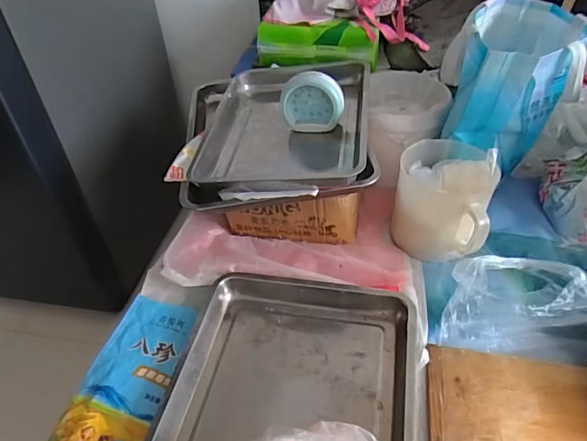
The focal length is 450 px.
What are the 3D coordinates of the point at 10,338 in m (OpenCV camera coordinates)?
(-0.774, 0.321, 1.220)

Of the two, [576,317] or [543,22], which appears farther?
[543,22]

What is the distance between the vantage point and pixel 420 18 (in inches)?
41.13

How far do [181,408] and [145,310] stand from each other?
19.9 cm

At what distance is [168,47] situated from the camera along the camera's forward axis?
1.331 meters

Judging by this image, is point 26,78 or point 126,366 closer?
point 126,366

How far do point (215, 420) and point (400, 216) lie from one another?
45.9cm

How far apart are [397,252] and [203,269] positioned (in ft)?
1.193

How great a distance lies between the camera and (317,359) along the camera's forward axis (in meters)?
0.684

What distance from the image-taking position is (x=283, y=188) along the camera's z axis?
0.718 metres

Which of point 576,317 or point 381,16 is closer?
point 576,317

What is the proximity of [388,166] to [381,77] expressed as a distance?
9.52 inches

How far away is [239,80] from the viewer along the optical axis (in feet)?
3.182

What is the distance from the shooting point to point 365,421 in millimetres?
610

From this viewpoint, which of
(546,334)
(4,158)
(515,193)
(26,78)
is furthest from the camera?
(4,158)

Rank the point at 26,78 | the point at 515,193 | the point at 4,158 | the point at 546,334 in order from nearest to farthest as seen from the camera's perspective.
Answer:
the point at 546,334
the point at 26,78
the point at 515,193
the point at 4,158

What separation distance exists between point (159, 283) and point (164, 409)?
0.850 feet

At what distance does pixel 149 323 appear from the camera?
2.460ft

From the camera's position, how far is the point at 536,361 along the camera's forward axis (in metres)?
0.655

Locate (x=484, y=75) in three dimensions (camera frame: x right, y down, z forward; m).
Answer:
(0.305, -0.231, 0.715)

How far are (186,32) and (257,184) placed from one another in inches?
31.03

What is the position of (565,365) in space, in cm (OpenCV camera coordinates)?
(39.3, 20.9, 64.5)

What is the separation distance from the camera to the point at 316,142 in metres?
0.839
